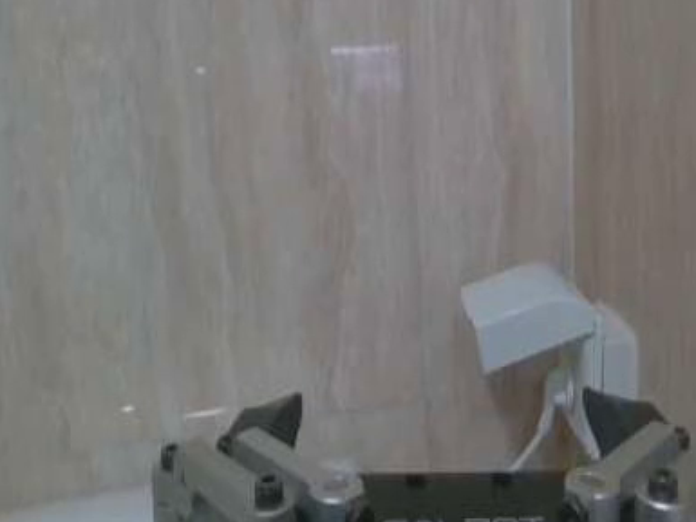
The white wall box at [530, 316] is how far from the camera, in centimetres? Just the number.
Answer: 52.1
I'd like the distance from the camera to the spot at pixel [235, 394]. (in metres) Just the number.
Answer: 0.671
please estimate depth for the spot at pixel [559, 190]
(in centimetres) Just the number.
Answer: 64.4
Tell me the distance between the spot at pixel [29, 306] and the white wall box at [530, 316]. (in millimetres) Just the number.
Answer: 513
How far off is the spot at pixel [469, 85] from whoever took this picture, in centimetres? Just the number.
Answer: 62.5
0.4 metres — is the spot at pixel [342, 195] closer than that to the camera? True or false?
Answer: False
